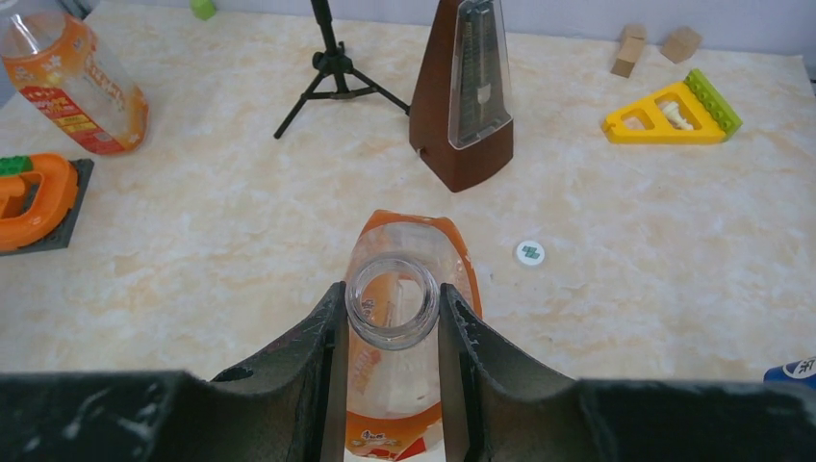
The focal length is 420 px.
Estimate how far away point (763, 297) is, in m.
0.404
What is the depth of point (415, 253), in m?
0.171
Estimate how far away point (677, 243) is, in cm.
43.7
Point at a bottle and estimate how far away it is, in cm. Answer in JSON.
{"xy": [69, 77], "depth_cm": 43.4}
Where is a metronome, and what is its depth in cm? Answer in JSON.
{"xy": [460, 135], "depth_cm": 42.5}
